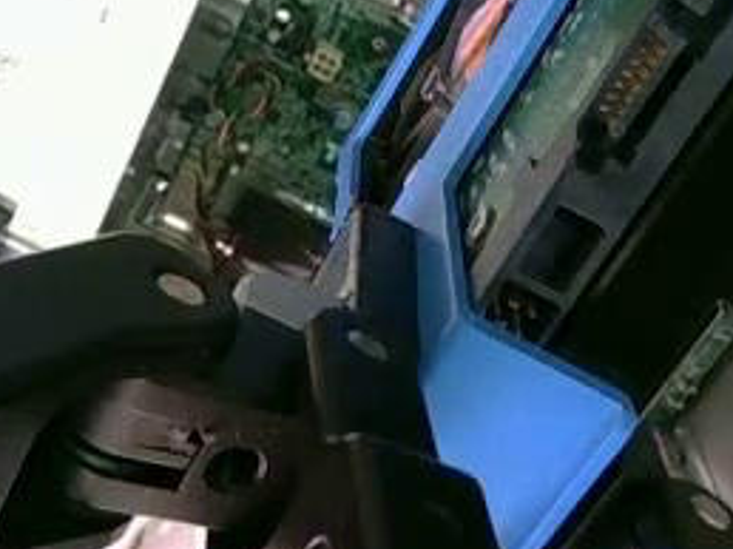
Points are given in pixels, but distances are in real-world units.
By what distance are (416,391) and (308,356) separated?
0.45 inches

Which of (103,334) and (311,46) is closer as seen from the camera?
(103,334)

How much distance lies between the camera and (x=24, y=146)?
0.310 m

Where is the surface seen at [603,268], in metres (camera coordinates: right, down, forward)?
(0.028, -0.001, 0.132)

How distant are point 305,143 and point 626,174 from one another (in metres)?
0.333

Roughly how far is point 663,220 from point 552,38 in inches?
1.47

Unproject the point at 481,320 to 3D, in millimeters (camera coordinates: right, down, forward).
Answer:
(13, 5, 126)

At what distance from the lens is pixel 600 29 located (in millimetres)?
137

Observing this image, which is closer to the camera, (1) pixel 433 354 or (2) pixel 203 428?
(2) pixel 203 428

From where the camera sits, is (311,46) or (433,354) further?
(311,46)

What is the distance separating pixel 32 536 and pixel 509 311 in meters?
0.062

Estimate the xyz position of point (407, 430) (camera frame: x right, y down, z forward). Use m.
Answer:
(0.004, 0.015, 0.105)

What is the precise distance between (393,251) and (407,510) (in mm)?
66

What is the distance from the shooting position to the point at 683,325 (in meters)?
0.133

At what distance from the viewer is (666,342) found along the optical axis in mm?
134

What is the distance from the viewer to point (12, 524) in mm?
98

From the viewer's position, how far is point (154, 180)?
0.439m

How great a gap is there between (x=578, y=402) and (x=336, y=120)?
0.327m

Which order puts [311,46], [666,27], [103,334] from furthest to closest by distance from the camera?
[311,46]
[666,27]
[103,334]

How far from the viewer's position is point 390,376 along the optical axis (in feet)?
0.370

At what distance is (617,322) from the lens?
133 mm

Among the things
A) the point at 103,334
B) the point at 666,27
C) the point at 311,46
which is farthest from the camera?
the point at 311,46

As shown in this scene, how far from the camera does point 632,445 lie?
5.17 inches
